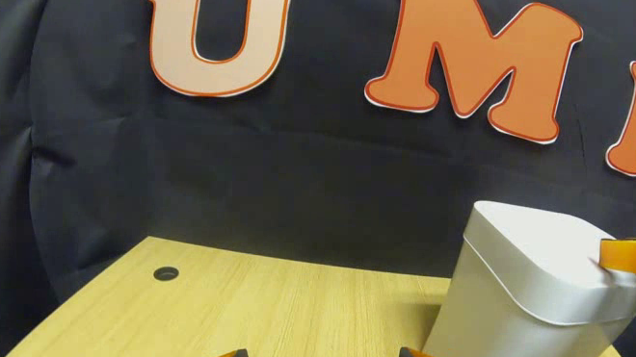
Seen from the camera, which is farther off, the point at x=451, y=293 or the point at x=476, y=293? Answer in a sentence.
Answer:
When the point at x=451, y=293 and the point at x=476, y=293 are compared by camera distance, the farther is the point at x=451, y=293.
Ranking the point at x=417, y=17 and the point at x=377, y=260 by distance from the camera, which comes out farther? Answer in a sentence.
Answer:
Out of the point at x=417, y=17 and the point at x=377, y=260, the one further from the camera is the point at x=377, y=260.
Is the point at x=463, y=203 more in the foreground than the point at x=310, y=32?
Answer:
no
